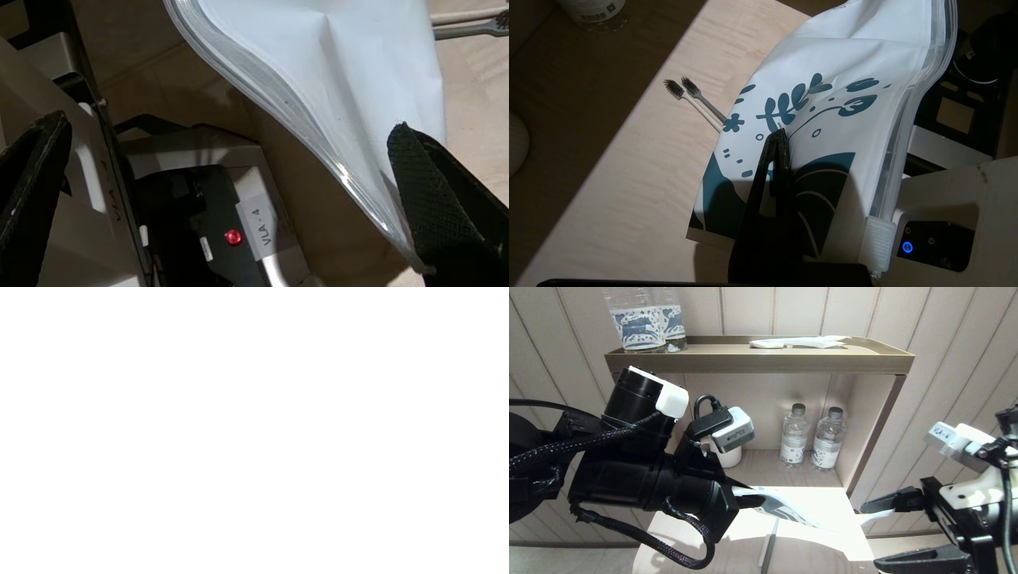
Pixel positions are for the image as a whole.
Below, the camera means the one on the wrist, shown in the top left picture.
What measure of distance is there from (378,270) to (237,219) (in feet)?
1.77

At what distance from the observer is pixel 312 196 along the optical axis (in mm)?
297

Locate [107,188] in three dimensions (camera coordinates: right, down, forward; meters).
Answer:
(-0.127, 0.038, 0.404)

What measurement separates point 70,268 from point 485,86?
28.1 cm

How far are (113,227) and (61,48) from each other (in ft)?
0.67

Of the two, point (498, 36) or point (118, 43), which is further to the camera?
point (118, 43)

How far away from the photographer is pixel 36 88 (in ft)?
1.07

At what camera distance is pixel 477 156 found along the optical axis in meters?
0.29

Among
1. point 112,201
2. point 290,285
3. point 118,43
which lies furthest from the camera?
point 118,43

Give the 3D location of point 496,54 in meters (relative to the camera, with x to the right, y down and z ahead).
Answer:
(0.141, -0.053, 0.305)

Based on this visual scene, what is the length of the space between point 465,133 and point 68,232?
242 mm

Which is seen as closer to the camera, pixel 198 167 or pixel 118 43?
pixel 198 167

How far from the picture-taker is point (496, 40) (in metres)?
0.31

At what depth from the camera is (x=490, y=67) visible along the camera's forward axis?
0.30 metres

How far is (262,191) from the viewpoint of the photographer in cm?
81.5

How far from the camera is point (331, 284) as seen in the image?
0.28 meters

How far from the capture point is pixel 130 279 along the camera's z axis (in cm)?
38.9

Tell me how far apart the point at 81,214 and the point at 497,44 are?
28.3 cm

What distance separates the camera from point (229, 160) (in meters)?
0.84

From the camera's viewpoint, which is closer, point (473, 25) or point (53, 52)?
point (473, 25)

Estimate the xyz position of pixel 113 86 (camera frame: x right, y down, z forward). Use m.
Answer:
(-0.378, -0.152, 1.253)

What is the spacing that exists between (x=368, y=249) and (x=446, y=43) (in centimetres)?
13.5

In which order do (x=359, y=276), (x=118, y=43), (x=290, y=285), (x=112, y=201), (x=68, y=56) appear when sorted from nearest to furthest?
(x=359, y=276), (x=112, y=201), (x=68, y=56), (x=290, y=285), (x=118, y=43)
